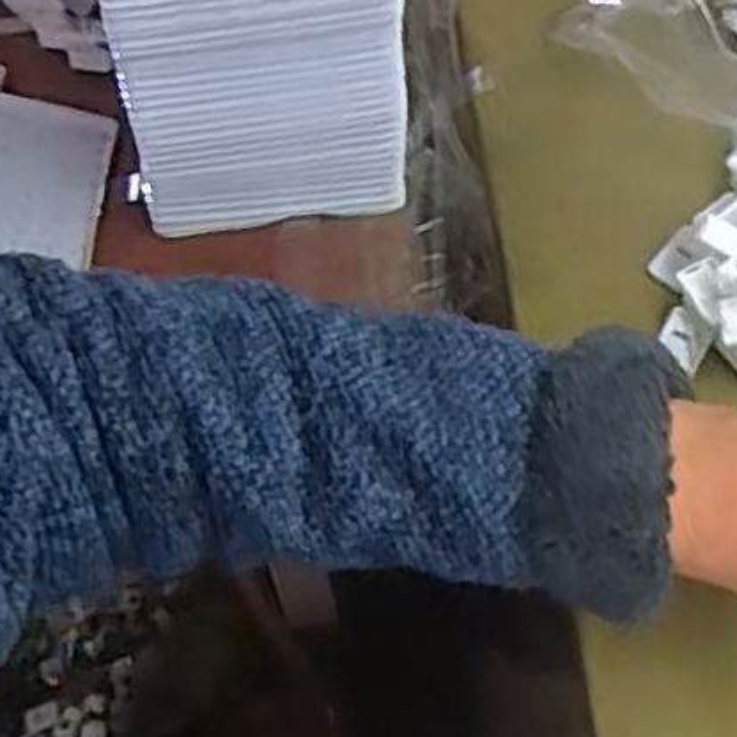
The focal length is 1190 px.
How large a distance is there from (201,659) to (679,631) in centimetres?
69.0

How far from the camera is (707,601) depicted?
0.42 metres

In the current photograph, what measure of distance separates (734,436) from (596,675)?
3.90 inches

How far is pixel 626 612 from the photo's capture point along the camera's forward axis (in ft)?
1.20

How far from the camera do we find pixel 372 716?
1069 millimetres

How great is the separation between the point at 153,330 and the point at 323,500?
0.246ft

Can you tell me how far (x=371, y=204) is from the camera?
60.2cm

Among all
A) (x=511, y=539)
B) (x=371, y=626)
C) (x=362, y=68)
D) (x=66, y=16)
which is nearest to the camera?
(x=511, y=539)

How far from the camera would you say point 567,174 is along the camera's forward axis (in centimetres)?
55.9

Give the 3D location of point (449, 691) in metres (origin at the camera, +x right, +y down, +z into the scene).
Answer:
(0.072, 0.281, 1.062)

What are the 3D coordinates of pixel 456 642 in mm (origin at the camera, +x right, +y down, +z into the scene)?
(76, 232, 1035)

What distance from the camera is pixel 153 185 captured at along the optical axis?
1.934 feet

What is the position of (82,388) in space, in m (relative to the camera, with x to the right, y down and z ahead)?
(-0.086, 0.006, 0.371)

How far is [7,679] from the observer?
1.14 m

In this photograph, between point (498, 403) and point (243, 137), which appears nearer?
point (498, 403)

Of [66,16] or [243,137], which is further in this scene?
[66,16]

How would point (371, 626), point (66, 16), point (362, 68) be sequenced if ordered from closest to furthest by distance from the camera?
point (362, 68)
point (66, 16)
point (371, 626)

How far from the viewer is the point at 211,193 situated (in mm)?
593

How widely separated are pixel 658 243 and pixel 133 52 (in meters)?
0.25

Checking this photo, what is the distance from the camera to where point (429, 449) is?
0.36 meters

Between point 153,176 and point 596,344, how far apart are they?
29.4 centimetres

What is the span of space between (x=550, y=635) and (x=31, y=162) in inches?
24.47

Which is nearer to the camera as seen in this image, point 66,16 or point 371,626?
point 66,16
